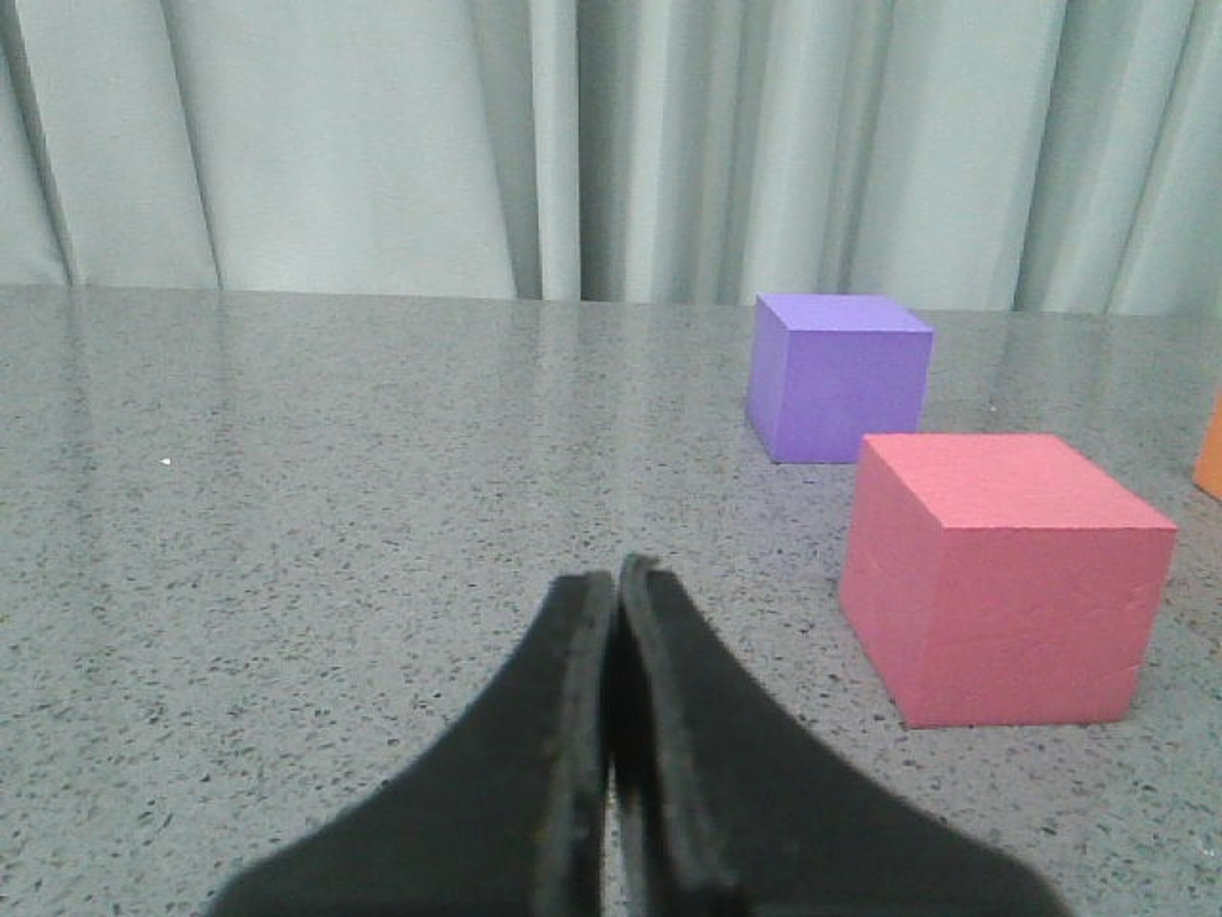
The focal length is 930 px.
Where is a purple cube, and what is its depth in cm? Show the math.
Pixel: (839, 375)
Endpoints: (749, 379), (927, 379)
Size in pixels = 927 - 749 = 178 px
Actual size: about 8.1 cm
Distance from the camera = focal length * actual size / size in pixels = 930 * 8.1 / 178 = 42.3 cm
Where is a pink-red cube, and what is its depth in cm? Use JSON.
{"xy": [1003, 602], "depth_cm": 23.4}
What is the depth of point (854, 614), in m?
0.285
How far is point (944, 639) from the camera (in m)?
0.238
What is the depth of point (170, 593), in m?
0.291
